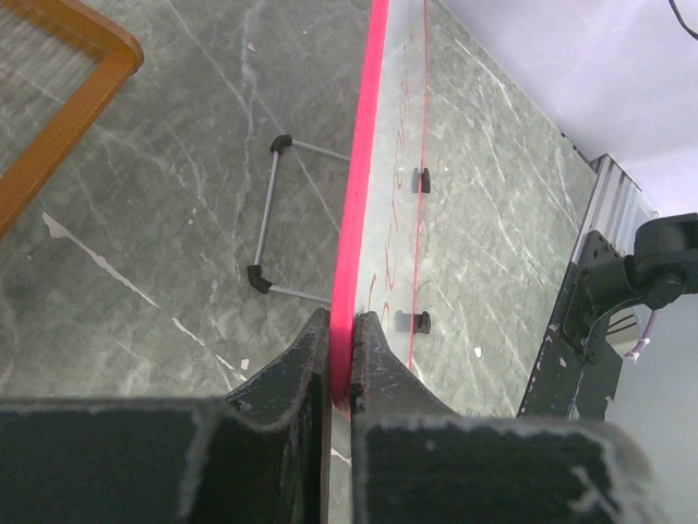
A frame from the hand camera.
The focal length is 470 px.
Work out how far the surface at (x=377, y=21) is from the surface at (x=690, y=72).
approximately 67.6 cm
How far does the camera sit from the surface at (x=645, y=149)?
approximately 72.8 cm
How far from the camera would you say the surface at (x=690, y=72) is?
approximately 62.6 cm
